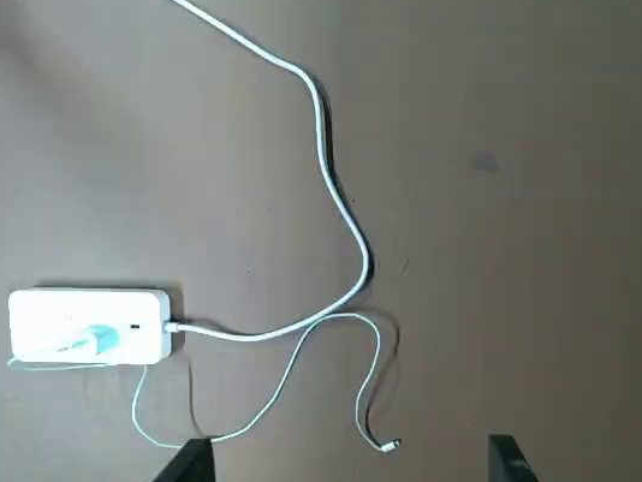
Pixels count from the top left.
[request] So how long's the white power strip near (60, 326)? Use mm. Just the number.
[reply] 186
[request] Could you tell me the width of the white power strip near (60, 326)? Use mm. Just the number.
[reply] 92
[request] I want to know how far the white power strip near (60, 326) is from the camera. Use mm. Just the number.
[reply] 552
